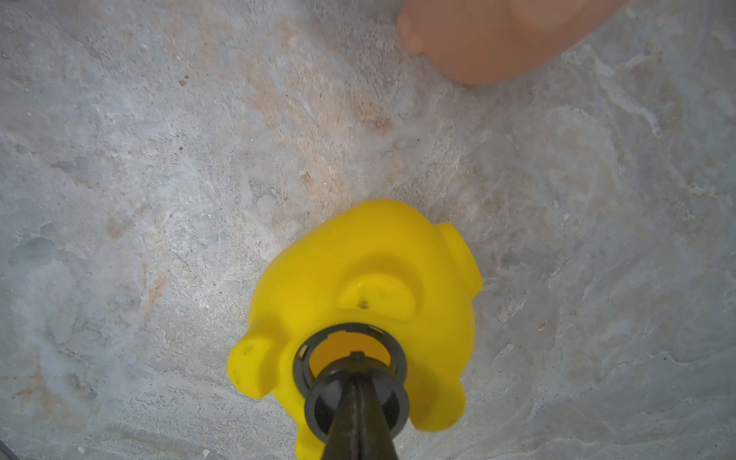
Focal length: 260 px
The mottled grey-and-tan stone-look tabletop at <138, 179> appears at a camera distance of 0.17 metres.
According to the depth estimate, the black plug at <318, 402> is 0.09 metres from the camera.
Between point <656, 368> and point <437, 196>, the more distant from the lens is point <656, 368>.
